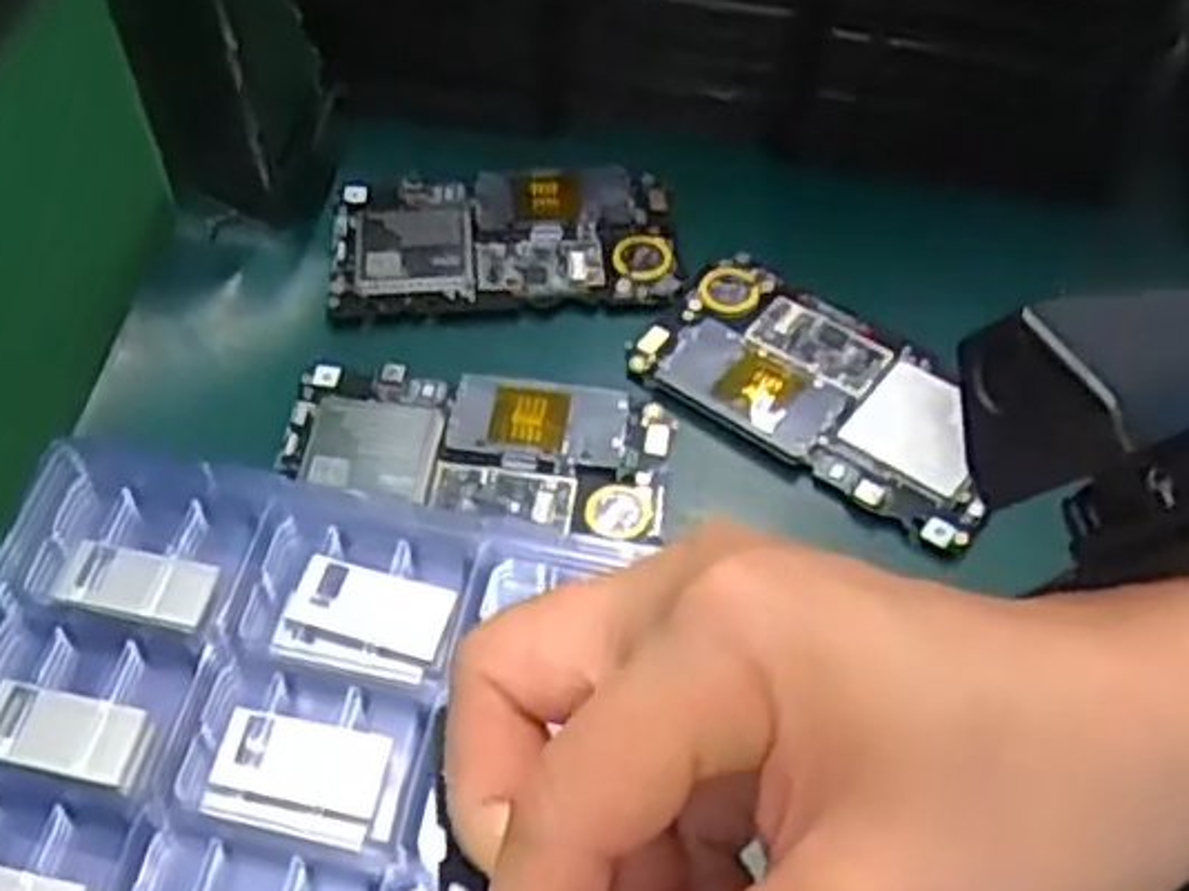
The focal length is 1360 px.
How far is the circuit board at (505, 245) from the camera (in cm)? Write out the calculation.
Edges: (330, 251), (675, 233)
Actual span ≈ 12.6 cm
Span in pixels = √((675 − 330)² + (251 − 233)²) = 345 px
Distance = focal length × actual span / span in pixels = 1360 × 12.6 / 345 = 49.7 cm
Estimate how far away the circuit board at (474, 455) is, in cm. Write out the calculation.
Edges: (292, 405), (665, 477)
Actual span ≈ 12.5 cm
Span in pixels = √((665 − 292)² + (477 − 405)²) = 380 px
Distance = focal length × actual span / span in pixels = 1360 × 12.5 / 380 = 44.7 cm
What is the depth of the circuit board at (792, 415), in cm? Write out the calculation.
Edges: (646, 328), (983, 523)
Actual span ≈ 12.8 cm
Span in pixels = √((983 − 646)² + (523 − 328)²) = 389 px
Distance = focal length × actual span / span in pixels = 1360 × 12.8 / 389 = 44.8 cm
